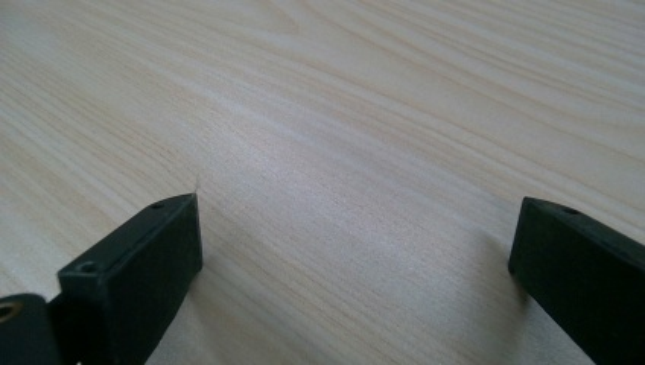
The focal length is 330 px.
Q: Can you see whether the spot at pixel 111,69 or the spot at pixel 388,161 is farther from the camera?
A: the spot at pixel 111,69
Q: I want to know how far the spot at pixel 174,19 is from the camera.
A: 149 mm
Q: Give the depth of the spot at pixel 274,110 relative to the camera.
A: 125 mm
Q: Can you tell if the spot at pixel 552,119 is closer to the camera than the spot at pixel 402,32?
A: yes
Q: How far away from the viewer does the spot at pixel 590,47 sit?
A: 139 mm
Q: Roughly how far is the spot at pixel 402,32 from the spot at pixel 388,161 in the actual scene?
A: 67 mm
